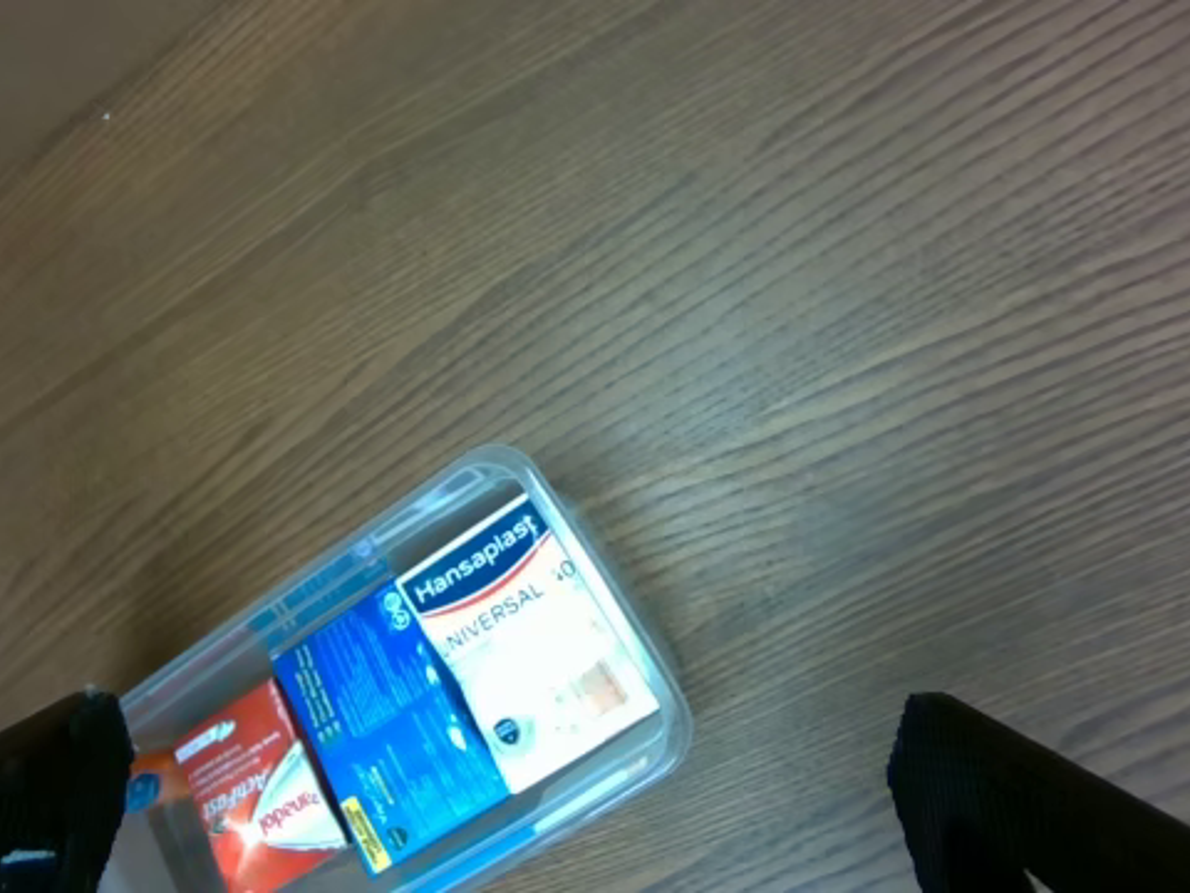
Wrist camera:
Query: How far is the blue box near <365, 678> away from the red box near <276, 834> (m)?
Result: 0.090 metres
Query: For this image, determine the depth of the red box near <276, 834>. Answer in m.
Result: 0.384 metres
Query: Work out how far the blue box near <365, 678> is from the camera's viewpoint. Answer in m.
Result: 0.375 metres
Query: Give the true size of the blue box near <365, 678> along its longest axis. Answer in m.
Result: 0.109 metres
